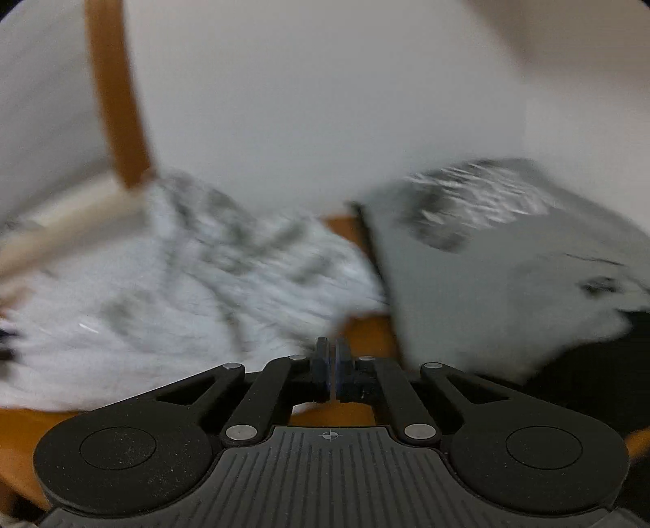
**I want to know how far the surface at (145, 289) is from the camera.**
34.1 centimetres

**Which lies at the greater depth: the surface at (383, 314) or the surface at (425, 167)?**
the surface at (425, 167)

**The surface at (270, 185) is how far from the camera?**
42.7 centimetres

